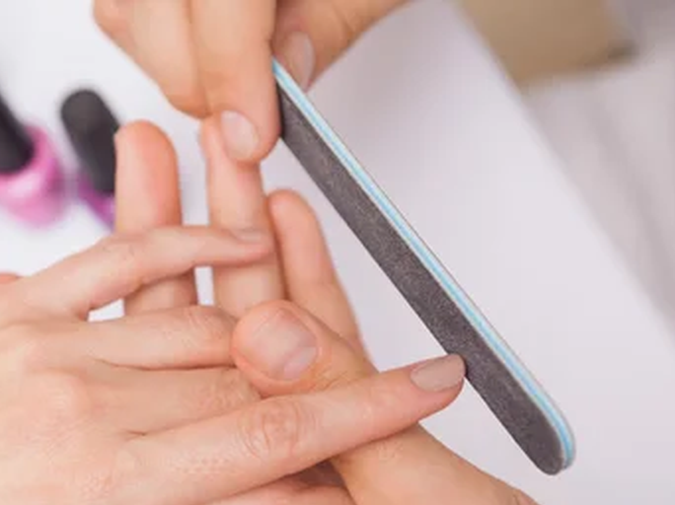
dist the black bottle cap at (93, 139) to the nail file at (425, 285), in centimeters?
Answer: About 14.5 centimeters apart.
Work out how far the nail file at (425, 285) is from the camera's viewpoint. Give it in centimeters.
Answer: Estimated at 41.4 centimeters.
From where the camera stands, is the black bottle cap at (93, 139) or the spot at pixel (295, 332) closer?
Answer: Should be the spot at pixel (295, 332).
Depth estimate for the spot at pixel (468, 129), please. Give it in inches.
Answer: Close to 20.9 inches.
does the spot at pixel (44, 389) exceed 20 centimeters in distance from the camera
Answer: Yes.
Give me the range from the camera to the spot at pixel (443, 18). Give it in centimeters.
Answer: The camera is 54.4 centimeters from the spot at pixel (443, 18).
